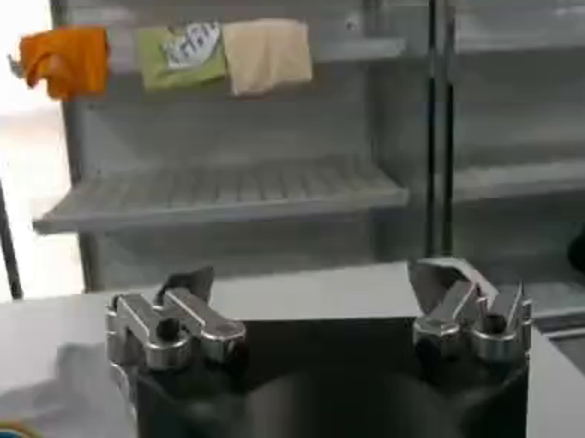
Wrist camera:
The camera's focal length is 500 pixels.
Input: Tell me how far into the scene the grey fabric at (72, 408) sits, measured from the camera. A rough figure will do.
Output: Roughly 44cm from the viewpoint.
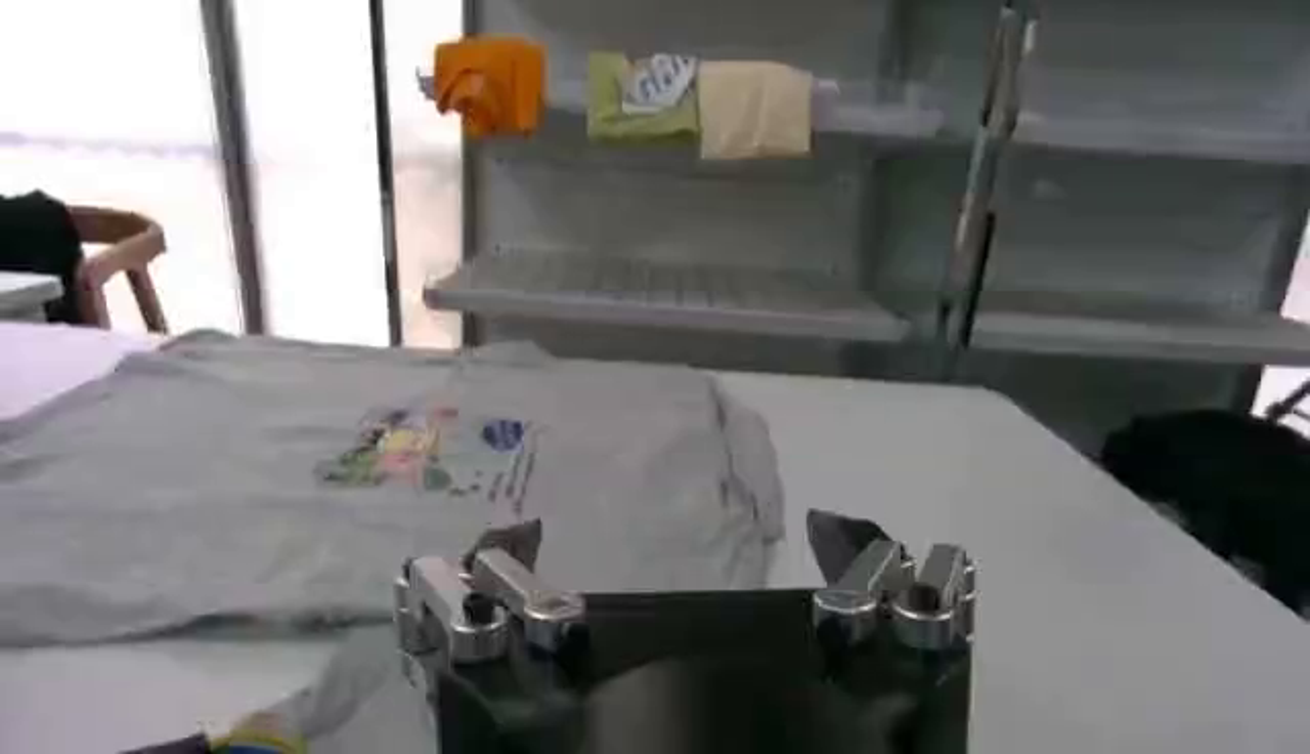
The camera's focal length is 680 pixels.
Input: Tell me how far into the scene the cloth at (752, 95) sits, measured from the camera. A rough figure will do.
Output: Roughly 113cm from the viewpoint.
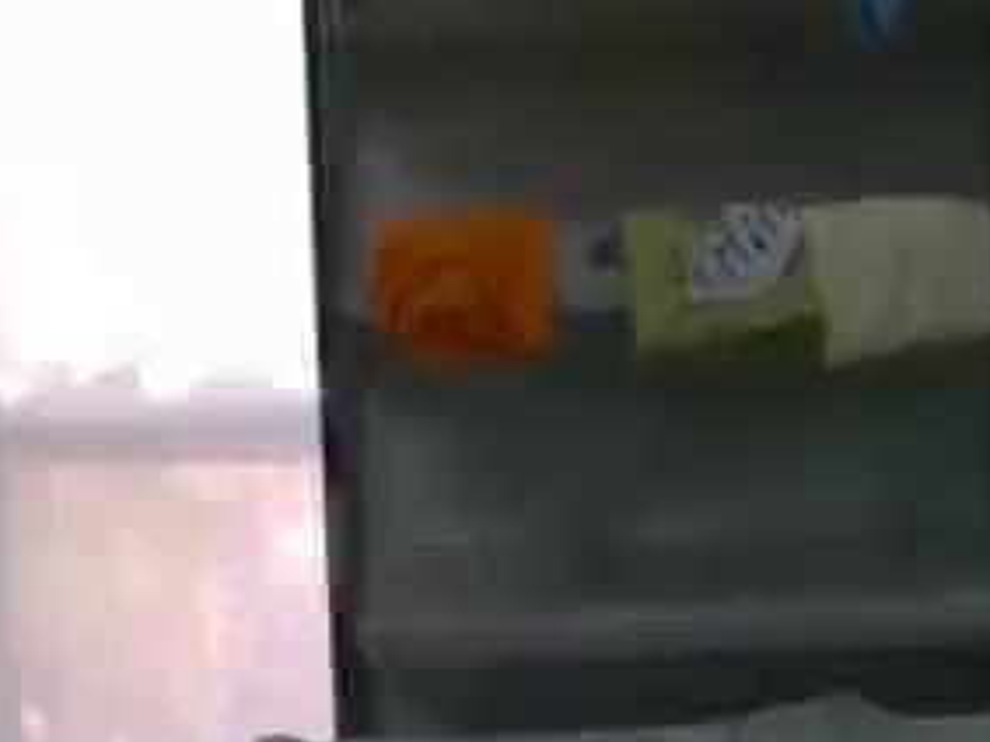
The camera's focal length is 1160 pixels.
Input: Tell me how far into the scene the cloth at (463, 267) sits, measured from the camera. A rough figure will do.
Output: Roughly 117cm from the viewpoint.
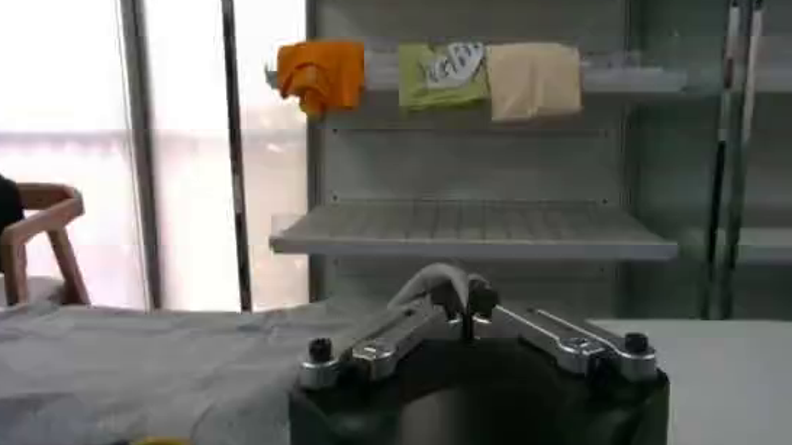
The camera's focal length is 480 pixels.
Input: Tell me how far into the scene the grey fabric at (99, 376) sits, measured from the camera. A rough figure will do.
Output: Roughly 41cm from the viewpoint.
